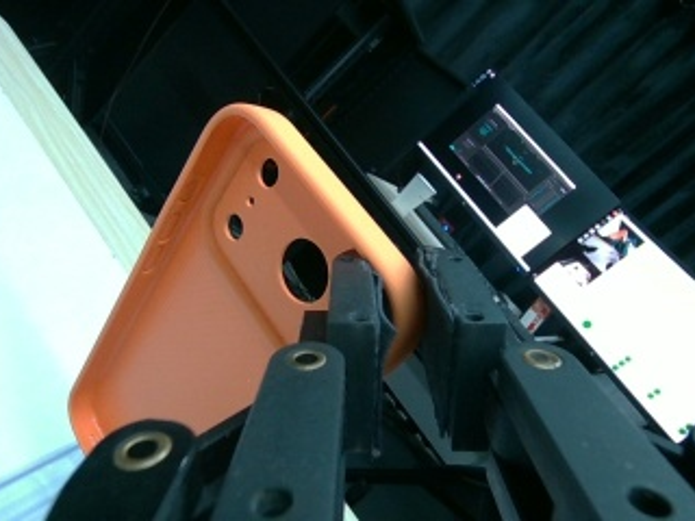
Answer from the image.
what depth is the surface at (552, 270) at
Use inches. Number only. 56.7
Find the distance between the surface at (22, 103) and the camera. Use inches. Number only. 19.3
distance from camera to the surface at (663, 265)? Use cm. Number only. 131.8
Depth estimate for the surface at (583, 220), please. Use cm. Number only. 141.7
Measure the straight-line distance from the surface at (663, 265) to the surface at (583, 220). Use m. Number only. 0.250
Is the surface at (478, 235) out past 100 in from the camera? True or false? false
